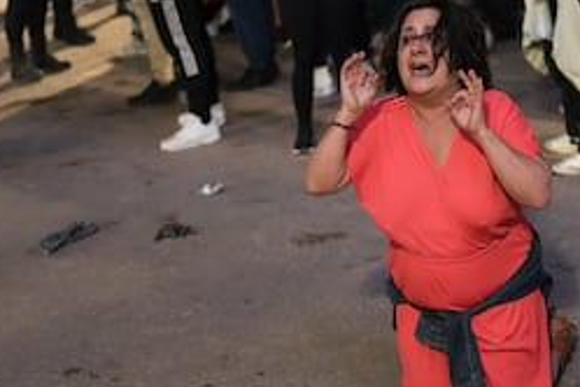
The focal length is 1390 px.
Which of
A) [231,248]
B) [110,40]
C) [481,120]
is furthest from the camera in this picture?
[110,40]

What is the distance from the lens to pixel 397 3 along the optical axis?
1103cm

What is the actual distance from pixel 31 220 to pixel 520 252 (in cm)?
349

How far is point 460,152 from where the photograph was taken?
3.83m

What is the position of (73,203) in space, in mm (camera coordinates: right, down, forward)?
(-1089, 53, 7063)

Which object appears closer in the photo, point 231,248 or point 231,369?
point 231,369

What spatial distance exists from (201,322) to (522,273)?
5.20 ft

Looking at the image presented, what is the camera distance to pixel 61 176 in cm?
771

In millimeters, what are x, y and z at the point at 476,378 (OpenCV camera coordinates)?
(510, 507, 3798)

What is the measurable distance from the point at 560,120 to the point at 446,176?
4100mm

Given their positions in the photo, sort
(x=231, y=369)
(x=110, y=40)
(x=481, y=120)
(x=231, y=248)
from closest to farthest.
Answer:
(x=481, y=120) < (x=231, y=369) < (x=231, y=248) < (x=110, y=40)

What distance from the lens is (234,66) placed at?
10.7 metres

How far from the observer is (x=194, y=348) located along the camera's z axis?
4.86 meters

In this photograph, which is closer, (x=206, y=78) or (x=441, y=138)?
(x=441, y=138)

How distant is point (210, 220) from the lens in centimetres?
647

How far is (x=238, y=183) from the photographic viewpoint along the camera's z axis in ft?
23.3

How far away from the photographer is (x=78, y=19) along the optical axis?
1465cm

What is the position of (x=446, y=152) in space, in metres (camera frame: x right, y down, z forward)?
(0.43, -0.11, 3.86)

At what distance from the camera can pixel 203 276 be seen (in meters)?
5.66

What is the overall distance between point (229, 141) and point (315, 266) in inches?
101

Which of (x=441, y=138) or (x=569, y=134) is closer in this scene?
(x=441, y=138)

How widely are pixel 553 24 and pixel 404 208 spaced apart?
10.0 ft

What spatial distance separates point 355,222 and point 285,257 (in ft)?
1.66
